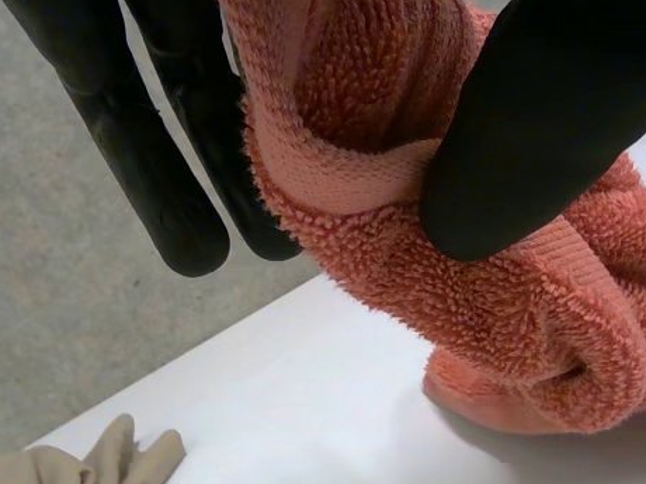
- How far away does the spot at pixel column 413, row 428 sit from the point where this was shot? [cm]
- 30.5 cm.
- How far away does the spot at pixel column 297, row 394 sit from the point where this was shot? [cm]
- 40.7 cm.
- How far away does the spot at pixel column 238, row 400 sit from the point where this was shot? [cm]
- 44.2 cm.
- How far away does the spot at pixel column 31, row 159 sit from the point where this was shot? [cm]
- 58.2 cm.
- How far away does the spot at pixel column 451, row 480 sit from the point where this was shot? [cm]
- 25.3 cm.
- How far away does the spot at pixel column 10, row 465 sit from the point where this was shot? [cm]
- 35.4 cm.
